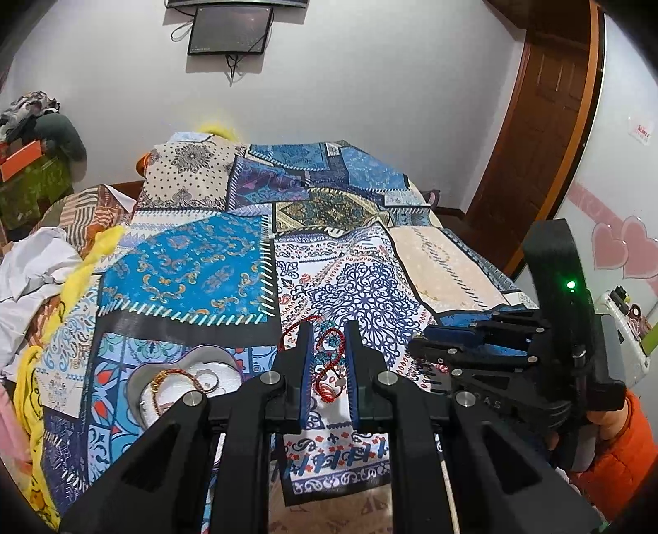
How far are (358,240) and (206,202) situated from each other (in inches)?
14.00

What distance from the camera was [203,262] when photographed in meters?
0.291

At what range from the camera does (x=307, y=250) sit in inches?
13.62

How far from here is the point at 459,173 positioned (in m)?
1.881

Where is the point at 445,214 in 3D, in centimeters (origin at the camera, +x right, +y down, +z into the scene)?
(107.3, -48.8, 214.2)

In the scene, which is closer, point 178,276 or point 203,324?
point 203,324

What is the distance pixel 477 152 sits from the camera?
176.2 centimetres

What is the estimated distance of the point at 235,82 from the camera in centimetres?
102.6

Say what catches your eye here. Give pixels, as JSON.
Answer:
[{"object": "wooden door", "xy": [544, 122]}, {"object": "red beaded bracelet", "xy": [328, 363]}]

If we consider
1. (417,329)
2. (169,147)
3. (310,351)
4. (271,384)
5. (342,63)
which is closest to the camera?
(271,384)

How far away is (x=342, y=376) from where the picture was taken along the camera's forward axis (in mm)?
183

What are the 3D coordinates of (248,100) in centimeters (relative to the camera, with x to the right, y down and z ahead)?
(-44.2, -90.9, 112.2)

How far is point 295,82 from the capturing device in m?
1.126

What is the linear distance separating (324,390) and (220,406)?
12.0 centimetres

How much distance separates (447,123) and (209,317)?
6.465 ft

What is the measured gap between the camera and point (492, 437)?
0.157 feet

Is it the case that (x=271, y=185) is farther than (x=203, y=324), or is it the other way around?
(x=271, y=185)

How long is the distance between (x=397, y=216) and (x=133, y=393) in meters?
0.645
